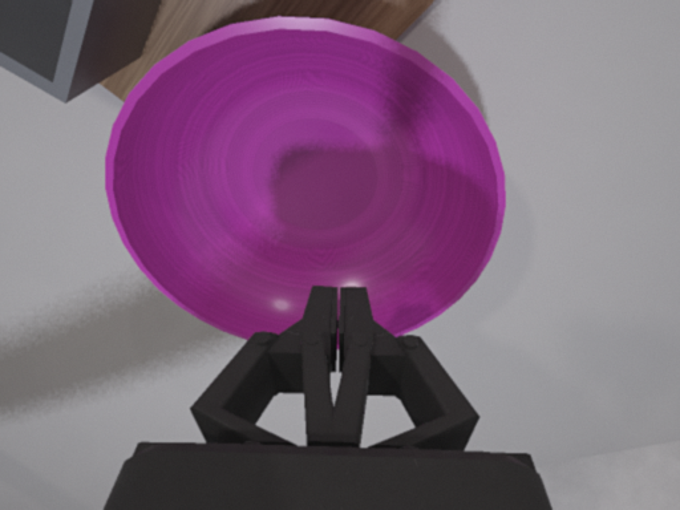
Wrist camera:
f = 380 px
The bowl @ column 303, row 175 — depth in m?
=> 0.201
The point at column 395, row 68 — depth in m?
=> 0.143
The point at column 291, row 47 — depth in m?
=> 0.142
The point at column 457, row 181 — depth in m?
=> 0.176
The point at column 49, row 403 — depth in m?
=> 0.379
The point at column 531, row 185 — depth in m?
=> 0.210
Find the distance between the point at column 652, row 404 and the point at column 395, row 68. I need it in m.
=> 0.416
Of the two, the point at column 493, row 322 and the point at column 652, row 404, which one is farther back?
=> point at column 652, row 404
